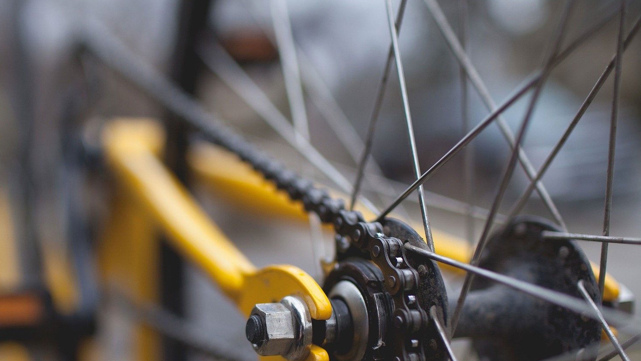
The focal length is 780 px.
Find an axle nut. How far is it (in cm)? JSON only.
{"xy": [281, 328], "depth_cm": 23.4}
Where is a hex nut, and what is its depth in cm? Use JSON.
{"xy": [275, 328], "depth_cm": 23.4}
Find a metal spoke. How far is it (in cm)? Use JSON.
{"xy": [534, 290], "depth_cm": 20.7}
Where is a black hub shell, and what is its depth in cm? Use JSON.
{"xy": [527, 315], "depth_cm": 25.2}
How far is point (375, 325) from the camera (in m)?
0.23
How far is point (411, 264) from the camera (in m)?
0.23
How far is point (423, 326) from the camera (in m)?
0.23
